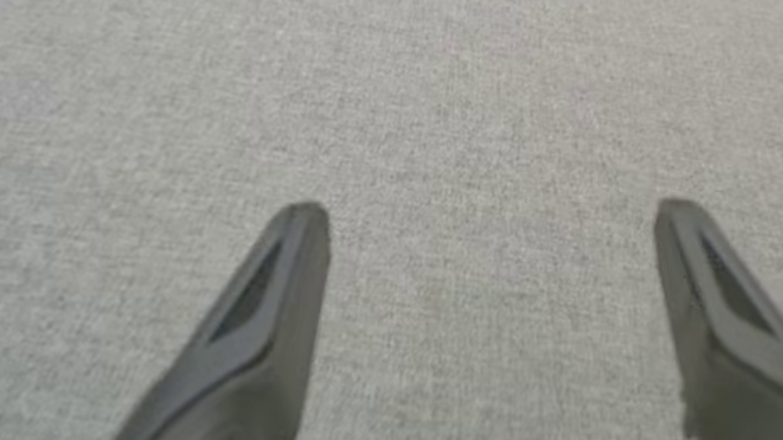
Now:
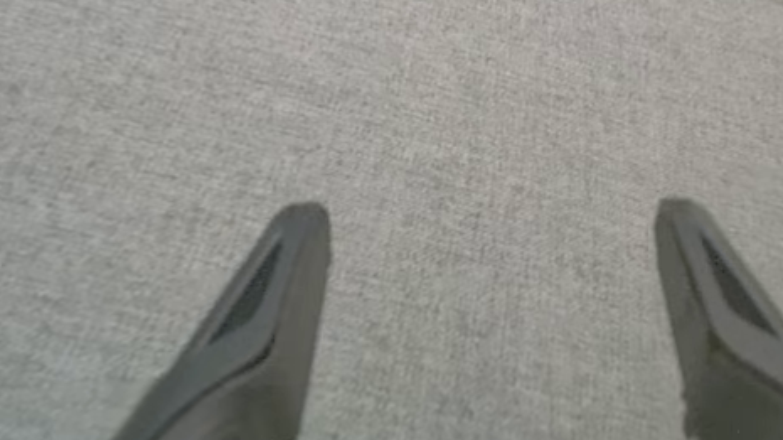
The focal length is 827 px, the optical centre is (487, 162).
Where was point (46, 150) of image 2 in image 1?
out of view
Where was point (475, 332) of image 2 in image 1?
out of view
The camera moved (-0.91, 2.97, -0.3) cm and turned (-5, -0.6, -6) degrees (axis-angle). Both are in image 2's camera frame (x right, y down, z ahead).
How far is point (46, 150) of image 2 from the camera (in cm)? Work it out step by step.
Match in image 1: out of view, so can't triangulate
Depth by eye: about 14.8 cm
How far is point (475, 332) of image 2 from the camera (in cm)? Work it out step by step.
Match in image 1: out of view, so can't triangulate
Depth by eye: about 14.8 cm
